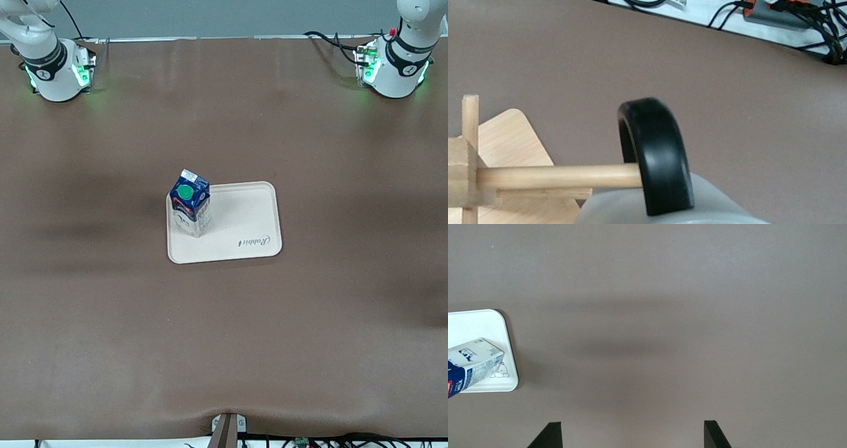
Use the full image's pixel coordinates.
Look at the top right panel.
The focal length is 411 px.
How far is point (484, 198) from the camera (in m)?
0.18
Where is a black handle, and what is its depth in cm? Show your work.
Pixel: (659, 154)
Endpoints: (642, 98), (667, 214)
Size in pixels = sqrt((667 - 642)^2 + (214 - 98)^2) = 119 px
Real size ≈ 4.0 cm
Depth = focal length * real size / size in pixels = 411 * 4.0 / 119 = 13.8 cm
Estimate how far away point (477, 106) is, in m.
0.26
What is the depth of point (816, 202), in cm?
54.8
